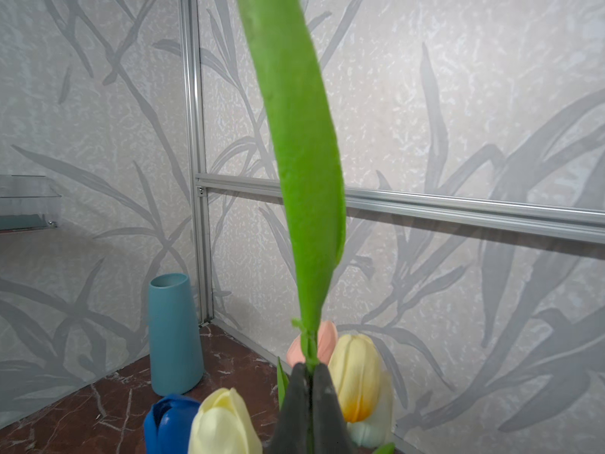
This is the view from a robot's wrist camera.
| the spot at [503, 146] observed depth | 318 mm |
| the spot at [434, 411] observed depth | 418 mm |
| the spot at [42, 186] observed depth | 476 mm |
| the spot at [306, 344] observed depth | 89 mm |
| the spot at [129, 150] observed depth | 603 mm |
